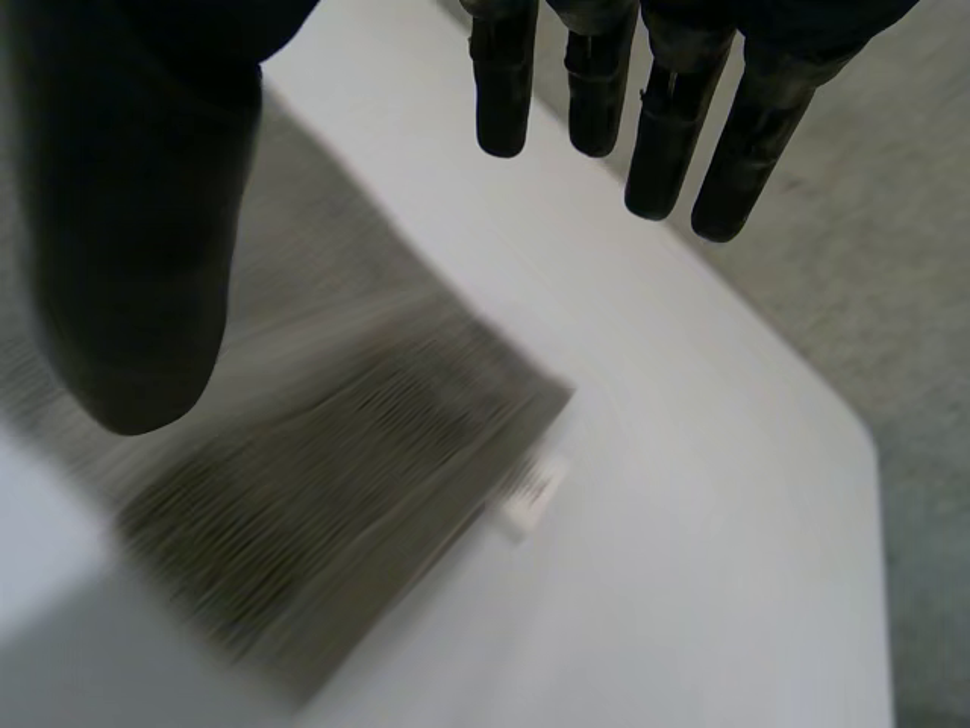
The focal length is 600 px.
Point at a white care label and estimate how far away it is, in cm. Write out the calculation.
Location: (523, 496)
Edge pixels: (508, 477), (548, 503)
Size in pixels = sqrt((548 - 508)^2 + (503 - 477)^2) = 48 px
Physical size ≈ 2.4 cm
Distance from the camera = focal length * physical size / size in pixels = 600 * 2.4 / 48 = 30.0 cm
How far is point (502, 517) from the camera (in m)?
0.280
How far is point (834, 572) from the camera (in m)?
0.400
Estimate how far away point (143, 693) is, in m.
0.171
